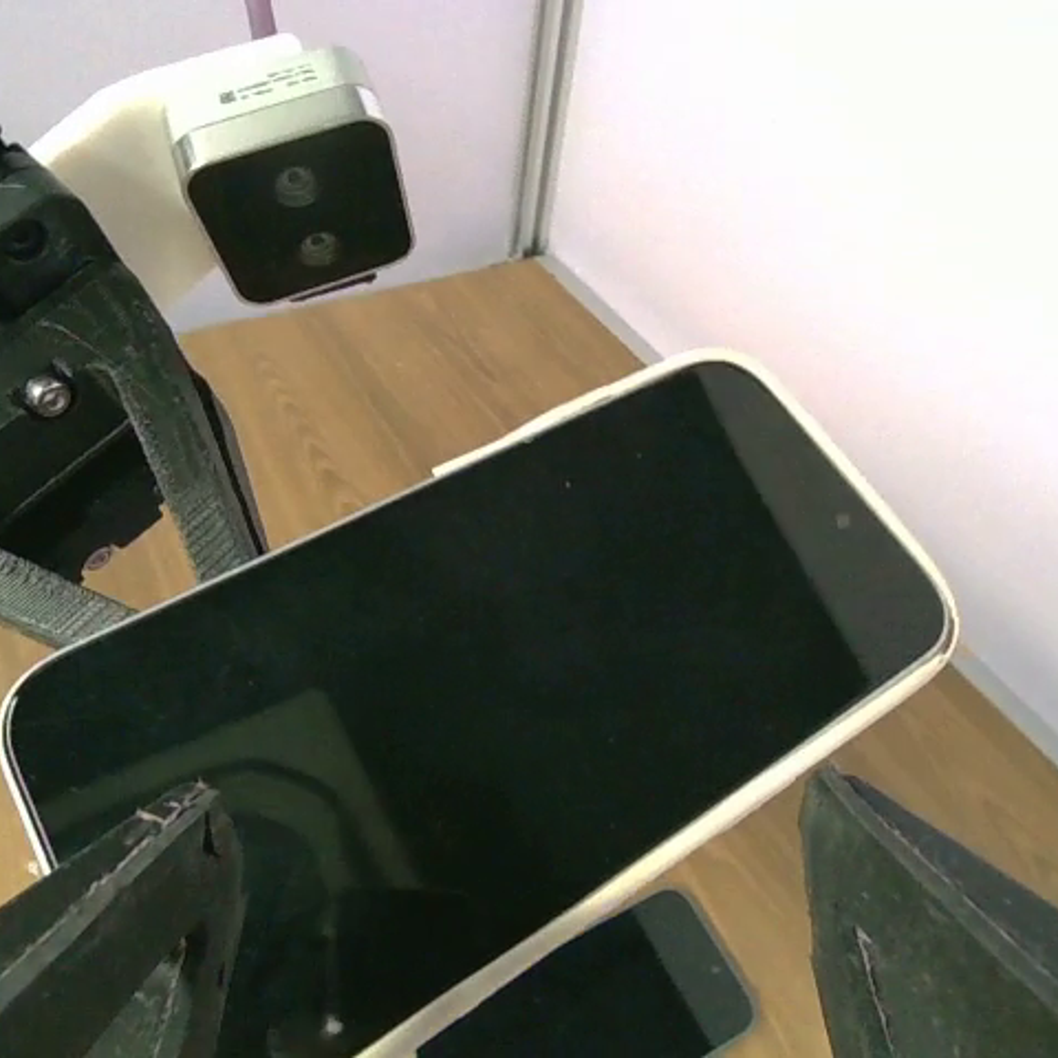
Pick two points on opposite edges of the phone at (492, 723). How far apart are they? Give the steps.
True span: about 7.3 cm
Endpoints: (349, 518), (619, 905)
Apparent span = sqrt((619 - 349)^2 + (905 - 518)^2) = 472 px
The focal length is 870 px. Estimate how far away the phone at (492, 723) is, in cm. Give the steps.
Distance = focal length * true span / apparent span = 870 * 7.3 / 472 = 13.5 cm
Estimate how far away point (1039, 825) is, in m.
0.474
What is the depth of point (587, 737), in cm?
13.1
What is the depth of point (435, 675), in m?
0.133
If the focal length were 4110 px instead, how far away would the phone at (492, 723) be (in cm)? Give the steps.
Distance = focal length * true span / apparent span = 4110 * 7.3 / 472 = 63.6 cm
